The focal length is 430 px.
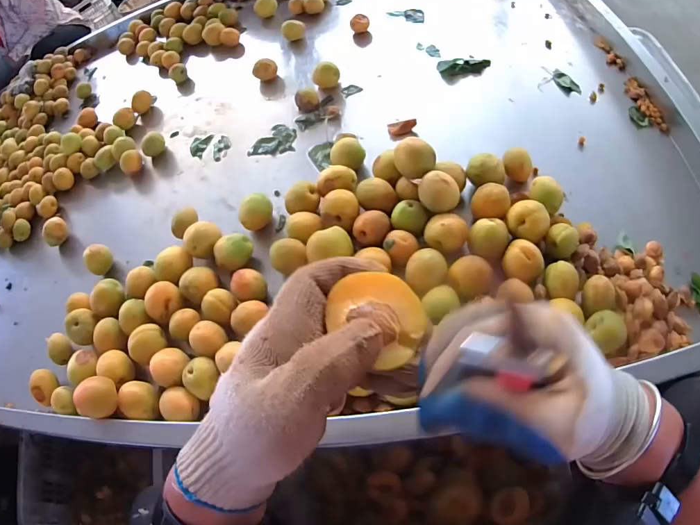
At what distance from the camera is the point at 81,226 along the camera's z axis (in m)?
0.612

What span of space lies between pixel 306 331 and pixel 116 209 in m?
0.538

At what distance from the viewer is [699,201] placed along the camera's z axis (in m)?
0.405

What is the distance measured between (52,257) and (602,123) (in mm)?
877

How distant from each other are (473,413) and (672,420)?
6.07 inches

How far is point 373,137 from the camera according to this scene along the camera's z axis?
1.809 ft

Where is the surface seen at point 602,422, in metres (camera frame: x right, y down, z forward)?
(0.122, 0.077, 0.169)

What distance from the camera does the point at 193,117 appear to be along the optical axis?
2.155ft

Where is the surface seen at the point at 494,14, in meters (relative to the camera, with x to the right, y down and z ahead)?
(0.264, -0.449, 0.645)

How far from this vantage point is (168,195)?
581 mm

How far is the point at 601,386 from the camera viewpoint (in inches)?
6.77

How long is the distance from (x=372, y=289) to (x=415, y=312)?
0.088 feet

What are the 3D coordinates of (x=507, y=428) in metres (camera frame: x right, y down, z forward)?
(0.064, 0.068, 0.155)

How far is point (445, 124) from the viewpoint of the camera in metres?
0.541

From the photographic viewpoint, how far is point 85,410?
37.6 cm

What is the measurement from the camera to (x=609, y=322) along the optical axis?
1.072ft
